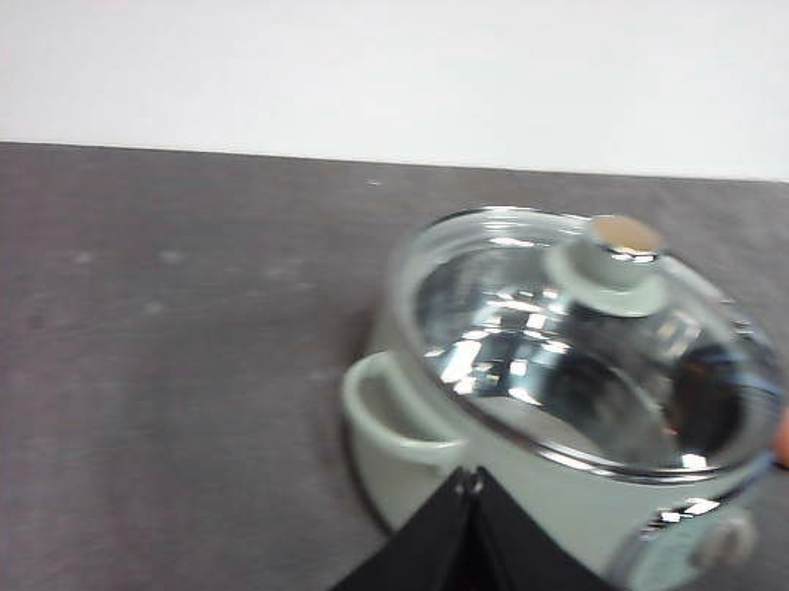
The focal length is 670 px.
Q: Which way along the left-right axis of the frame is the hand from the pot at (552, 352)?
A: left
Q: Is my hand over to the left of the lid at (522, 342)? Yes or no?
A: yes
